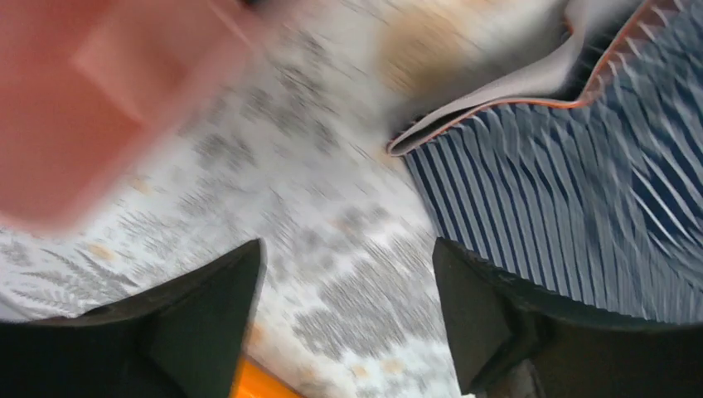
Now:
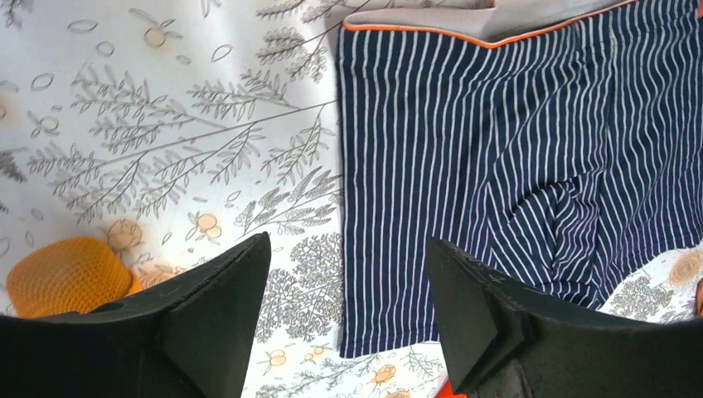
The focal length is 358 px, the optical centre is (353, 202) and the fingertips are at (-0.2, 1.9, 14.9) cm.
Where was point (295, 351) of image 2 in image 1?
[371, 366]
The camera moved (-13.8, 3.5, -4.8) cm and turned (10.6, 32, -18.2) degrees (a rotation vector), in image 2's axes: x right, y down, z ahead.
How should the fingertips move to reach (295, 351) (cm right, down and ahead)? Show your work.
Match in image 1: (371, 366)
Lens distortion: small
With the camera's turn undone = (371, 366) rotated by (-10.6, -32, 18.2) degrees = (54, 459)
Disparity in x = 54 - 295 = -241 px
Pixels from centre = 54 - 353 = -299 px
Depth = (focal length × move right - pixels from centre × move ahead) / disparity = (358 × (-13.8) - (-299) × (-4.8)) / (-241) = (-4940.4 - 1435.2) / (-241) = -6375.6 / (-241) = 26.5 cm
Right of the camera = (x - centre x) × depth / focal length = (295 - 353) × 26.5 / 358 = -4.3 cm
Down from the camera = (y - centre y) × depth / focal length = (351 - 202) × 26.5 / 358 = 11.0 cm
From the fingertips = (right, down, depth) - fingertips = (-4.3, 11.0, 26.5) - (-0.2, 1.9, 14.9) = (-4.1, 9.1, 11.6) cm
Between the fingers? no
